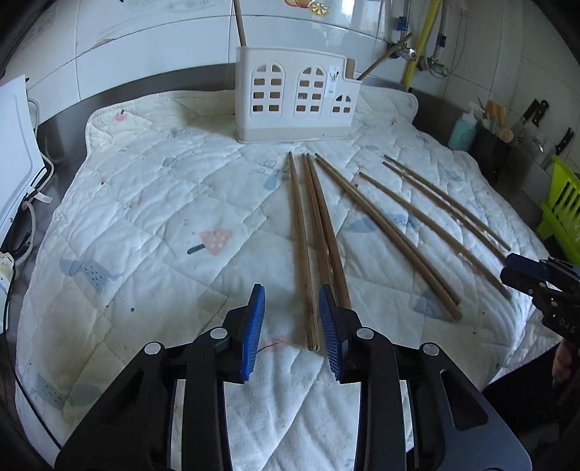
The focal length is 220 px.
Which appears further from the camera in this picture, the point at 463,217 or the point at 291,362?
the point at 463,217

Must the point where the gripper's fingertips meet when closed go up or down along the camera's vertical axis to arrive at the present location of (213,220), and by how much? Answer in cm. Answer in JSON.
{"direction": "up", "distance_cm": 4.7}

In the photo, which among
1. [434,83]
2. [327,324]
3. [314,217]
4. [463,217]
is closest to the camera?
[327,324]

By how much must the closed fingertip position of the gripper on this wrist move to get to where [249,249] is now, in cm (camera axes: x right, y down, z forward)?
(-3.2, -2.4, 3.7)

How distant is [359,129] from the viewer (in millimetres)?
400

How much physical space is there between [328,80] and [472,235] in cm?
28.3

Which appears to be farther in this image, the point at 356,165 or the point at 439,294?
the point at 356,165

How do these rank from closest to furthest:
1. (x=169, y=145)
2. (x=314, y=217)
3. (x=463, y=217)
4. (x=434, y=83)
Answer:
(x=314, y=217) → (x=463, y=217) → (x=169, y=145) → (x=434, y=83)

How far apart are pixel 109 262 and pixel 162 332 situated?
84 mm

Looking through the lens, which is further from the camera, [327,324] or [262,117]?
[262,117]

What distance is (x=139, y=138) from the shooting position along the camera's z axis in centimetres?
30.6

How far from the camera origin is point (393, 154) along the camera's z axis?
0.329 metres

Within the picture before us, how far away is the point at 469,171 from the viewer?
13.53 inches

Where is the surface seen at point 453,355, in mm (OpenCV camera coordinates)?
(118, 89, 113)

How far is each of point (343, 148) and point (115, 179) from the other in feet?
1.088

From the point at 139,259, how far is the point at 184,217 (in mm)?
57

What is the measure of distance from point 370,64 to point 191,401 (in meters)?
0.617

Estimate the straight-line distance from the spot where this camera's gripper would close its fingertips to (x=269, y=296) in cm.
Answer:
2.0

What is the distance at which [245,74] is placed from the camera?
0.745 feet

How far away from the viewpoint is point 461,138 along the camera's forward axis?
432mm

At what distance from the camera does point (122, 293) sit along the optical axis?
0.407ft

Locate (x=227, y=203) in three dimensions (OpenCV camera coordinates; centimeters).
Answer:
(-6.0, -2.9, 20.2)

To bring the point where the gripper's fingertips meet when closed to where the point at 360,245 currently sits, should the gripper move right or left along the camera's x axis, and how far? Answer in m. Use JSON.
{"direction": "right", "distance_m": 0.057}

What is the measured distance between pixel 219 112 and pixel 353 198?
0.308 metres

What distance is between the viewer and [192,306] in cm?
13.0

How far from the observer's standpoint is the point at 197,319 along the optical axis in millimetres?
124

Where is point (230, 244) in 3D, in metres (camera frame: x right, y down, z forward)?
(-0.048, 0.008, 0.168)
